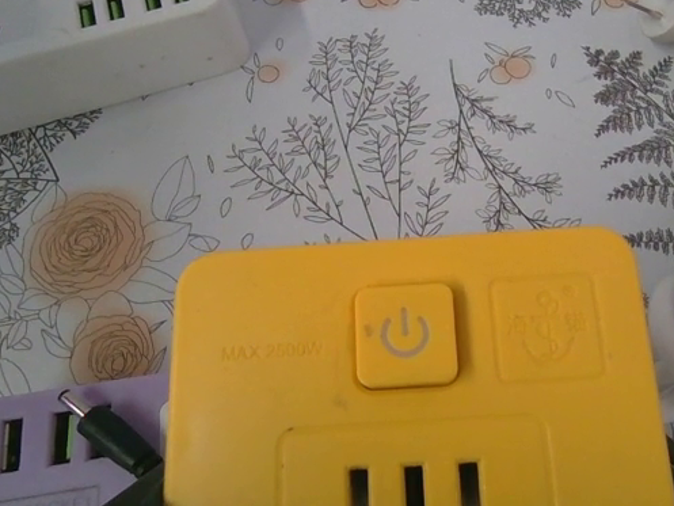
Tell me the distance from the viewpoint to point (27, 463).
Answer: about 15.1cm
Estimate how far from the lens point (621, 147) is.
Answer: about 19.4cm
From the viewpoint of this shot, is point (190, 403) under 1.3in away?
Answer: no
